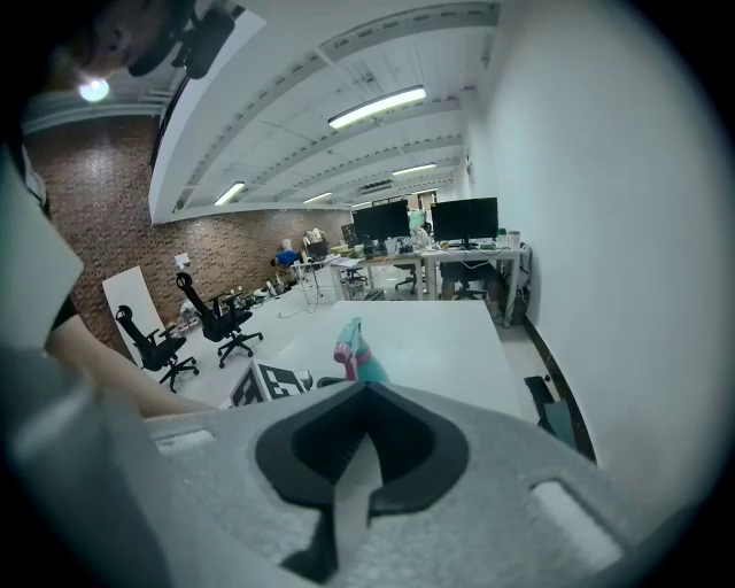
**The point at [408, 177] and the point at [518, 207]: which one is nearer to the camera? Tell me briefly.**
The point at [518, 207], I think.

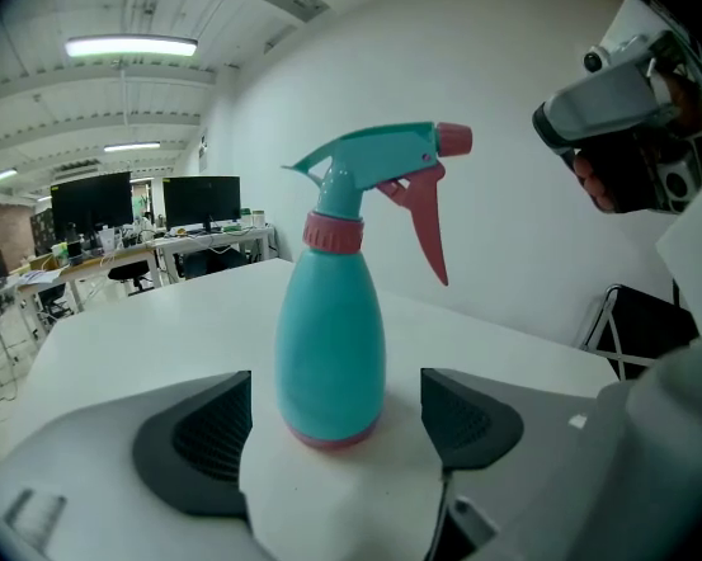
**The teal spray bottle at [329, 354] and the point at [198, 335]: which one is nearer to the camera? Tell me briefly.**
The teal spray bottle at [329, 354], I think.

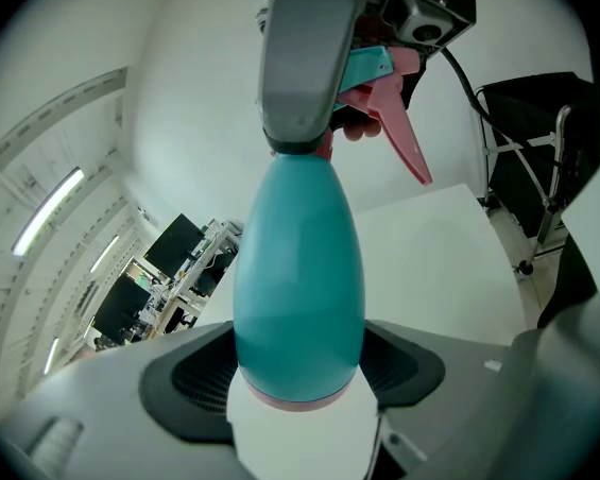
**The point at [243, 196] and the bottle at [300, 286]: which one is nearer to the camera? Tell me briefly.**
The bottle at [300, 286], I think.

